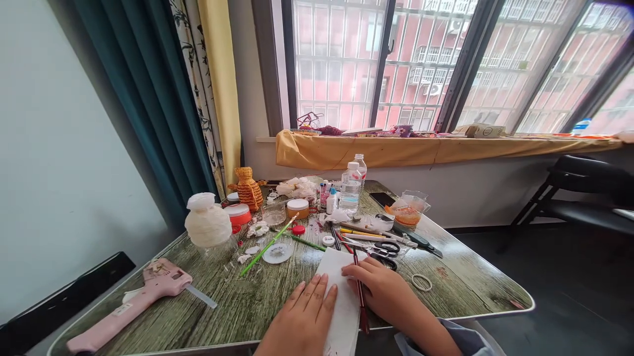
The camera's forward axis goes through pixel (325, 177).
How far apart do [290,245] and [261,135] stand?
601mm

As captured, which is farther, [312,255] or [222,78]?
[222,78]

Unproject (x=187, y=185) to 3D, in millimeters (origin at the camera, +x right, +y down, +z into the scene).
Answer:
(-497, 40, 567)

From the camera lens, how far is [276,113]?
660 mm

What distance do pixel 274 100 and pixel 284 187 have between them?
1.539 feet

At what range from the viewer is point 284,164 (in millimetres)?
664

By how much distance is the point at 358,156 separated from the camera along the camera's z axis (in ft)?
1.893

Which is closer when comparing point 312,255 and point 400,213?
point 312,255

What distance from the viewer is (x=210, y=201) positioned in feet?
0.924

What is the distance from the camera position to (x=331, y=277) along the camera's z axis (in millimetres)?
282

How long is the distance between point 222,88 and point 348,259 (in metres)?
0.700

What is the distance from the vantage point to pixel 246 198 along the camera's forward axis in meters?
0.470

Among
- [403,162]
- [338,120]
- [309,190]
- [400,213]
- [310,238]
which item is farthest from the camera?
[338,120]

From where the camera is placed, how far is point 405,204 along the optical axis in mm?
434

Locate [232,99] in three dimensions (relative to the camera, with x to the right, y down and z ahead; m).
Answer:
(-0.324, -0.360, 0.548)

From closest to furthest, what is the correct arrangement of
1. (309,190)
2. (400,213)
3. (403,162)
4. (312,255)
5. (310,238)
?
(312,255) → (310,238) → (400,213) → (309,190) → (403,162)

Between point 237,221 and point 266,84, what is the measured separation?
26.06 inches

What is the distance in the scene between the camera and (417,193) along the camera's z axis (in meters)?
0.452

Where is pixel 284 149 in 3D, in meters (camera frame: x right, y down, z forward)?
(-0.163, -0.147, 0.620)

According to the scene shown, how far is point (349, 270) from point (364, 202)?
360 mm

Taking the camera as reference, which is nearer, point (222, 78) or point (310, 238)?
point (310, 238)

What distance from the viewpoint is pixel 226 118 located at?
20.59 inches

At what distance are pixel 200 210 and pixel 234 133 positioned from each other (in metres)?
0.455
